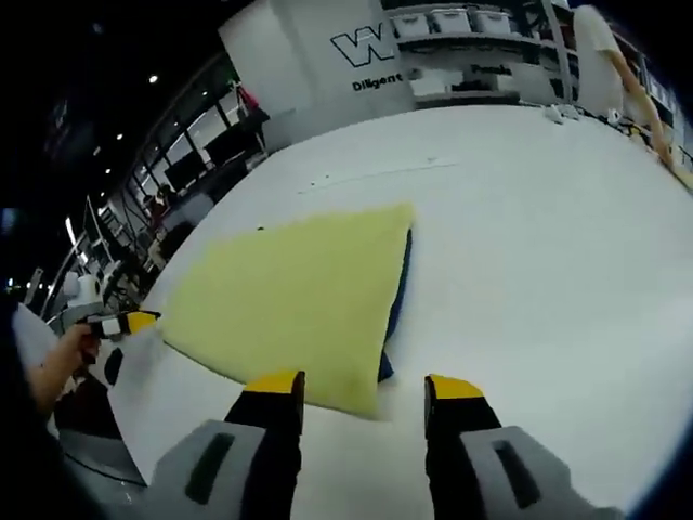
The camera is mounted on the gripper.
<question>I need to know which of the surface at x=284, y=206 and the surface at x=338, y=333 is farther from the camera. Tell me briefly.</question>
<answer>The surface at x=284, y=206, I'd say.</answer>
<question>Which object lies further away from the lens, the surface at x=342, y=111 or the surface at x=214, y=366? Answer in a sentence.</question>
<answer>The surface at x=342, y=111 is farther.</answer>
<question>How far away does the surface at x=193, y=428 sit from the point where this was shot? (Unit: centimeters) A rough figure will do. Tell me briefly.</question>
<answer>Close to 14 cm.</answer>
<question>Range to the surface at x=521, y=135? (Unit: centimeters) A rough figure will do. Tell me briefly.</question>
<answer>34 cm or so.</answer>
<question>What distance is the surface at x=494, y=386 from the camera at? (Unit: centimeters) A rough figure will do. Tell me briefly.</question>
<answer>Roughly 11 cm from the viewpoint.</answer>
